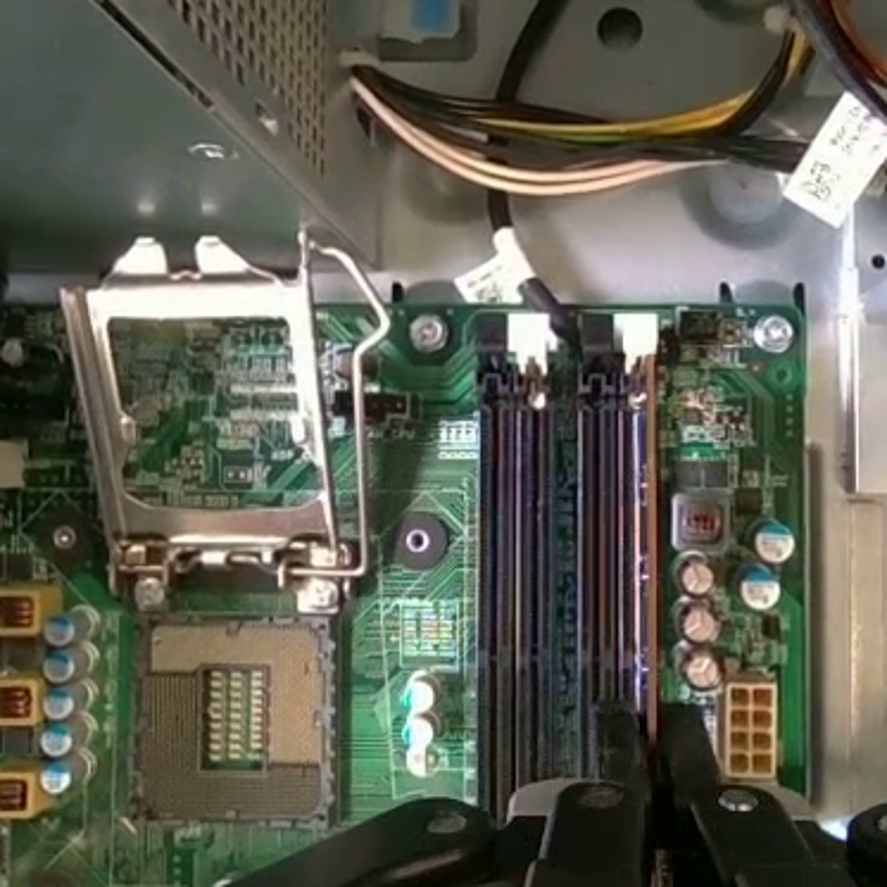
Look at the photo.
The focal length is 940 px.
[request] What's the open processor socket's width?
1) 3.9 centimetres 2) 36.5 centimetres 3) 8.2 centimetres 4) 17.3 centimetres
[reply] 1
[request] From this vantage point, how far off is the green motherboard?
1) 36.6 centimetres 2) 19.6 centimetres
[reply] 2
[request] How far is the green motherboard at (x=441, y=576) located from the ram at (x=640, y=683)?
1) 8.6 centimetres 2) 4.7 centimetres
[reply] 2
